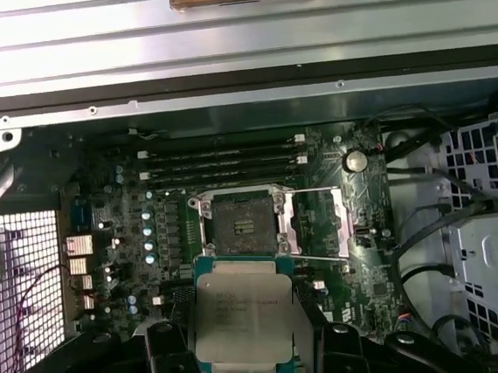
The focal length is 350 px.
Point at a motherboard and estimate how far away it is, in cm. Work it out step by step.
Pixel: (300, 193)
Edges: (65, 242), (394, 230)
Size in pixels = sqrt((394 - 65)^2 + (242 - 230)^2) = 329 px
Real size: about 30.3 cm
Depth = focal length * real size / size in pixels = 350 * 30.3 / 329 = 32.2 cm
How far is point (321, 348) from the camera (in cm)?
9.9
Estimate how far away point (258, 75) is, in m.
0.189
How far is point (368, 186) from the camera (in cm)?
33.4
